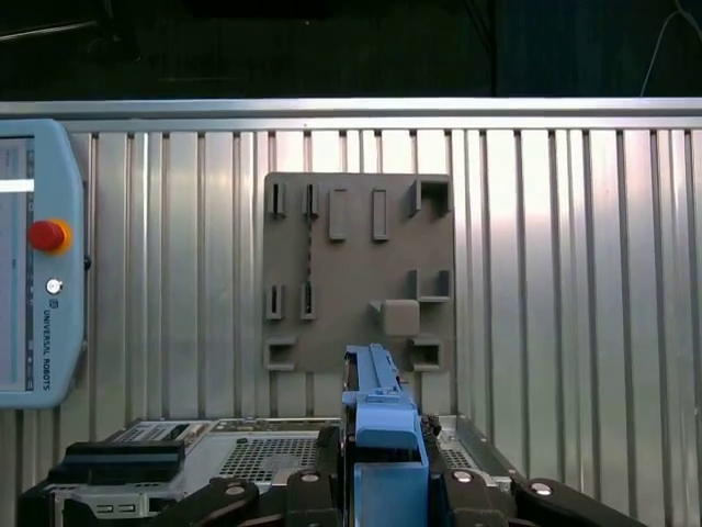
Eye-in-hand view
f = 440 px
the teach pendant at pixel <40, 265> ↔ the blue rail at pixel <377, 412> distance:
44.2 cm.
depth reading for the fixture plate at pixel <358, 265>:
47.2 cm.
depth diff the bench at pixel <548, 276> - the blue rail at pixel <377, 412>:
35.5 cm.
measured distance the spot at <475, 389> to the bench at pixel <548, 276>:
15.1 cm.
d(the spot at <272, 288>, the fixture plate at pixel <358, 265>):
9.4 cm.
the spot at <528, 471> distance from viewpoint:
47.8 cm.
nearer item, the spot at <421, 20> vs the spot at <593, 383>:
The spot at <593, 383>.
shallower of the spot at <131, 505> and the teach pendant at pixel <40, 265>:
The spot at <131, 505>.
